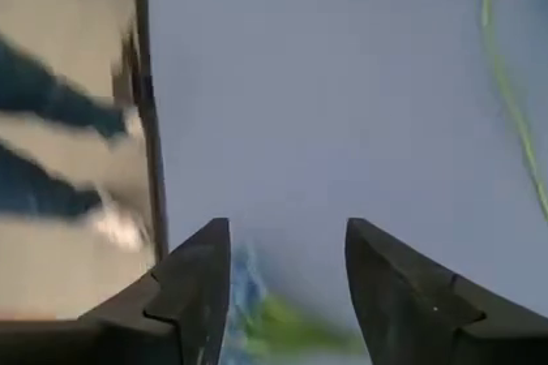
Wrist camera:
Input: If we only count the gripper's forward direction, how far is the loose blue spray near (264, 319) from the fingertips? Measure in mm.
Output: 236
